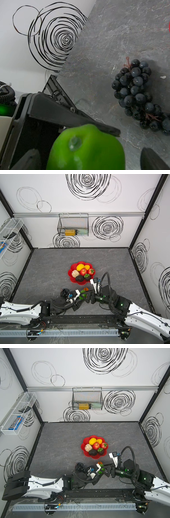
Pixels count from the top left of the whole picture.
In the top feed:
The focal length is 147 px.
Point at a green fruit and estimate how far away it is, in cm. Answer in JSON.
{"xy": [84, 164], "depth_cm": 7.7}
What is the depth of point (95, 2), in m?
0.75
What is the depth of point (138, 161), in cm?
26.8
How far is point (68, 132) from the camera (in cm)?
9.1
